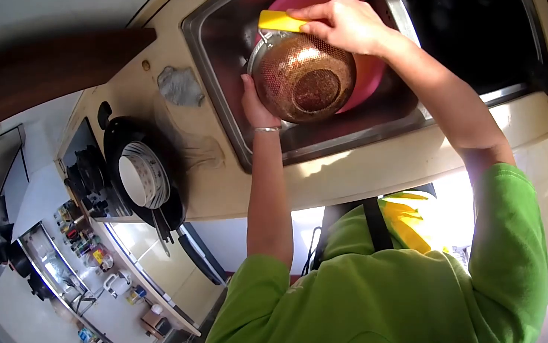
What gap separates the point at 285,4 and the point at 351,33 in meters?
0.264

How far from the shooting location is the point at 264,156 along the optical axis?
1.283 ft

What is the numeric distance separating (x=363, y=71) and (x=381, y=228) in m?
0.310

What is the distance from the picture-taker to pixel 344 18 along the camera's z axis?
20.9 cm

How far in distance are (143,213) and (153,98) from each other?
20.07 inches

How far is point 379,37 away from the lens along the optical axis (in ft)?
0.677

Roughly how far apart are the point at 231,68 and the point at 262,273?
45.9 centimetres

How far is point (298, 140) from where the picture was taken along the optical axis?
604 millimetres

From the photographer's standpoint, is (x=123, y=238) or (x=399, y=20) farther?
(x=123, y=238)

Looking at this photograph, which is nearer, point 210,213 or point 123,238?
point 210,213

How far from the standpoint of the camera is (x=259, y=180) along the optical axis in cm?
38.6

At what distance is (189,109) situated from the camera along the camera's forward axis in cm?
45.5

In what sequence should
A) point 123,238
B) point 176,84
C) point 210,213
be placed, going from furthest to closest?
point 123,238 → point 210,213 → point 176,84

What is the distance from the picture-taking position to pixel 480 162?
0.179m

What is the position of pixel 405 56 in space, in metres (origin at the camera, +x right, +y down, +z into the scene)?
(0.146, -0.123, 0.199)

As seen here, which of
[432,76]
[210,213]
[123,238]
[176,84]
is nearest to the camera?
[432,76]

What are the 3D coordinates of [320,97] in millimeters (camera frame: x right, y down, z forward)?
(74, -115, 342)

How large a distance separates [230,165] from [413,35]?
0.434 meters

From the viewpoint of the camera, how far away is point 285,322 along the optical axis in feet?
0.663

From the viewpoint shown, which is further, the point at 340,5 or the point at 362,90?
the point at 362,90

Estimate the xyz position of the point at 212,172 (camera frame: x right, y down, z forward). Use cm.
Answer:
(-13.8, 0.3, 50.7)

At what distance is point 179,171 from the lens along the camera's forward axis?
52.7cm

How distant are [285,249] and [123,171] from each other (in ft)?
1.336
